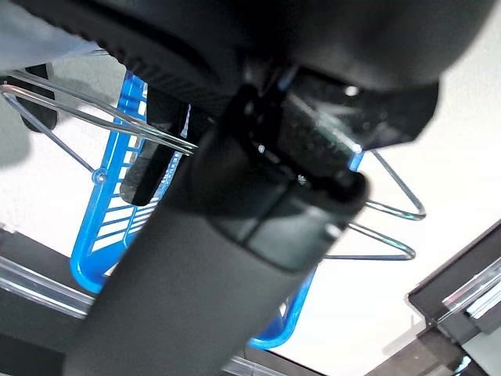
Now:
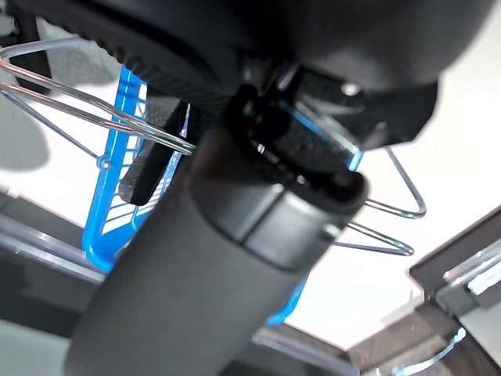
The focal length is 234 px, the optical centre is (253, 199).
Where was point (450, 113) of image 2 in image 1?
[435, 145]
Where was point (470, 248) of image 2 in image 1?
[467, 272]
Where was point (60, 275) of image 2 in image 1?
[53, 313]
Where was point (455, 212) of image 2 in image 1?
[448, 237]
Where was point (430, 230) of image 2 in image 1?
[425, 255]
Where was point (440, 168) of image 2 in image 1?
[429, 195]
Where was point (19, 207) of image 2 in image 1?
[14, 243]
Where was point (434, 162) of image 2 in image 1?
[423, 189]
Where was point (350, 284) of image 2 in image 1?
[350, 313]
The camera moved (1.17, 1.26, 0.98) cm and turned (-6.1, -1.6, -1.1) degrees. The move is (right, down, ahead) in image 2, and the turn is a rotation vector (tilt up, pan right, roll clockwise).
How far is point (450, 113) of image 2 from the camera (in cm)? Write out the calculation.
In image 1: (435, 145)
Lens distortion: small
With the camera's turn undone = (435, 145) rotated by (6.1, 1.6, 1.1) degrees = (453, 120)
Parallax in y = 120 − 113 = 7 px, too small to triangulate
Depth by eye ≈ 54.8 cm
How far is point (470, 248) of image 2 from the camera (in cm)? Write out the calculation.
In image 1: (467, 272)
Lens distortion: small
With the camera's turn undone = (467, 272) rotated by (6.1, 1.6, 1.1) degrees = (472, 251)
Parallax in y = 251 − 248 = 3 px, too small to triangulate
Depth by eye ≈ 72.0 cm
